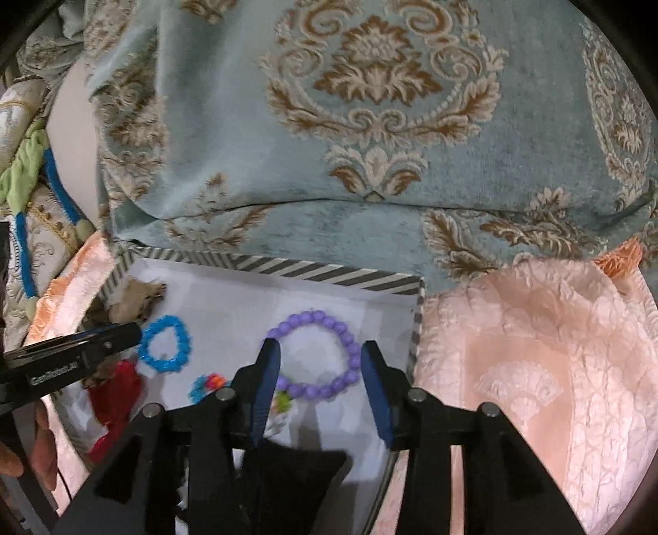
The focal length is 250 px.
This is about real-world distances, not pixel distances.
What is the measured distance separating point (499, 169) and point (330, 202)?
15.1cm

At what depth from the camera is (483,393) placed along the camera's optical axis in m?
0.12

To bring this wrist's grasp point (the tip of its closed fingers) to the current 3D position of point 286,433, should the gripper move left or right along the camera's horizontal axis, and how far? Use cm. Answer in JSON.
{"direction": "left", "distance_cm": 2.1}

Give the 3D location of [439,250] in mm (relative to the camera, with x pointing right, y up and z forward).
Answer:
(92, 24, 175)

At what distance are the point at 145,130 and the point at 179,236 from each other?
168 millimetres

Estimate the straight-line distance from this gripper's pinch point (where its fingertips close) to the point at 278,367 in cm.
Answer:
2.6

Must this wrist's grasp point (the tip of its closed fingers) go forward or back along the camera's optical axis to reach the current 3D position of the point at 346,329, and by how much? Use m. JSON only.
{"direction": "forward", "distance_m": 0.037}

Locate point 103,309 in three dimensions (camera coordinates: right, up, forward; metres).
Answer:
(-0.234, -0.031, 0.199)

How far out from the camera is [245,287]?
0.21m

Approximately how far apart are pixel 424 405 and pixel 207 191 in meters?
0.27

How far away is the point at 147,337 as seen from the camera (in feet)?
0.65

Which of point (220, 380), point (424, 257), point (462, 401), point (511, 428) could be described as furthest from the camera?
point (424, 257)

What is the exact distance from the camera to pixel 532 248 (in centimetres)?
13.4

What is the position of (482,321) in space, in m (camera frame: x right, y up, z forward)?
(0.118, -0.029, 0.152)

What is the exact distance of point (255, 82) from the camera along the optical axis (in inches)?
6.86

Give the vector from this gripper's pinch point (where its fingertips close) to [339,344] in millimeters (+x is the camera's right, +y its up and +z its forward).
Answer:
(13, -6, 35)

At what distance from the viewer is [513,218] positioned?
16.0cm

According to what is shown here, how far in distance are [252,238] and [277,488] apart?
200 millimetres

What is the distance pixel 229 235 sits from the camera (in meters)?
0.24

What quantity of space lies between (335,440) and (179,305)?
182 mm

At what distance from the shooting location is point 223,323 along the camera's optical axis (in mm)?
193

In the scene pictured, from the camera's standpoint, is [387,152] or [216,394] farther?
[387,152]

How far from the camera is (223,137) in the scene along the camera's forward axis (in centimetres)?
21.3

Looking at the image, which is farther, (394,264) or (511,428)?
(394,264)

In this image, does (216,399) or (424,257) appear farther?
(424,257)

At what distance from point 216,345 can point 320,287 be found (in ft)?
0.31

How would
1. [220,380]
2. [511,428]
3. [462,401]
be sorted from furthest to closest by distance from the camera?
[220,380] → [462,401] → [511,428]
